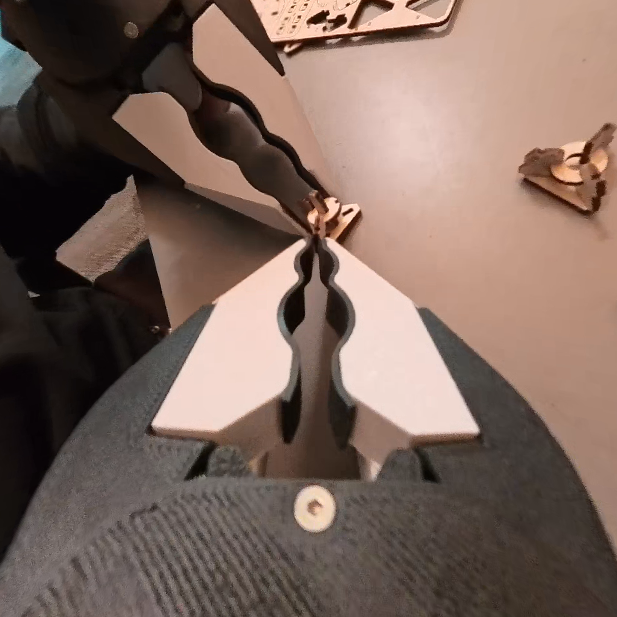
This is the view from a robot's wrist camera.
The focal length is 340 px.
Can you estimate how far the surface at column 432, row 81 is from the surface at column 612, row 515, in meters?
~0.194 meters

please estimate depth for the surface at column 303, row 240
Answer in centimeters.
~12.6 centimeters

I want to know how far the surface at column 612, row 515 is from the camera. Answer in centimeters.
~10.6 centimeters

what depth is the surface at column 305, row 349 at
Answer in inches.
~6.5 inches

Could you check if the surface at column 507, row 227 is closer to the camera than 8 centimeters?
no

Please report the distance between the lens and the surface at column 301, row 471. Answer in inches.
~6.0 inches

